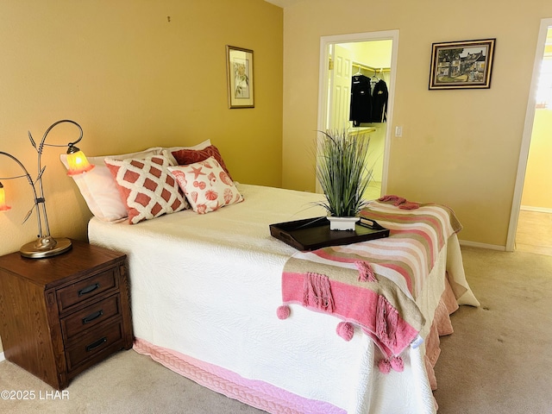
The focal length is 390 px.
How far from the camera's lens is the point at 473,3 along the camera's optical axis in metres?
3.38

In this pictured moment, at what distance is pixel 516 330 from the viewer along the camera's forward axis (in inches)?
93.7

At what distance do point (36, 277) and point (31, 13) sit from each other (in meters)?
1.41

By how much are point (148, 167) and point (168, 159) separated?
0.28 metres

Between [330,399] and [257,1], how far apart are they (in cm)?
362

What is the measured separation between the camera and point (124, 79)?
2.65 m

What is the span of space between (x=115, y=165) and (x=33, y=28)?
2.72ft

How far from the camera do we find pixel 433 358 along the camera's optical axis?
6.62 feet

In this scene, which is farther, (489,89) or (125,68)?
(489,89)

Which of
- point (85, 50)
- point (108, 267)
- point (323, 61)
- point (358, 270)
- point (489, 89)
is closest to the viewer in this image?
point (358, 270)

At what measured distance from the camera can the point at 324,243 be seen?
179 cm

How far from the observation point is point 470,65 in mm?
3475

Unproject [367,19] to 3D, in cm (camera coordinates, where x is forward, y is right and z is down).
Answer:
(385, 91, -186)

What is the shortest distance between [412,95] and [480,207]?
1256mm

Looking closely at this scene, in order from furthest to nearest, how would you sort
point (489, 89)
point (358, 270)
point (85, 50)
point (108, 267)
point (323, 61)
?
1. point (323, 61)
2. point (489, 89)
3. point (85, 50)
4. point (108, 267)
5. point (358, 270)

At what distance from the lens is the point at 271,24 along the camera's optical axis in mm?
4105

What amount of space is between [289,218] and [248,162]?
5.99ft

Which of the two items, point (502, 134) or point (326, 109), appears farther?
point (326, 109)

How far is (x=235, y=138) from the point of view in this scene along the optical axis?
3.81m

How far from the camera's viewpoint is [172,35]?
2.96 m

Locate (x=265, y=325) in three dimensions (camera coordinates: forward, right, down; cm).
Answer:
(175, -5, 53)

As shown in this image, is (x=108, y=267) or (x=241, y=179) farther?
(x=241, y=179)

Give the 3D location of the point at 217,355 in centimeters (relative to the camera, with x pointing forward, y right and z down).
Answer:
(194, -29, 74)
